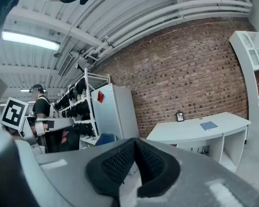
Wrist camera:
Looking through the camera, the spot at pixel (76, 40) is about 132 cm away.
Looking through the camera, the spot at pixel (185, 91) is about 104 cm away.
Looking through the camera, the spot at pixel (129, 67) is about 152 cm away.
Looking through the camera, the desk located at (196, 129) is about 67 cm away.
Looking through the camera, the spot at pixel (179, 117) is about 108 cm away.
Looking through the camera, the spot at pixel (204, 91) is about 88 cm away.
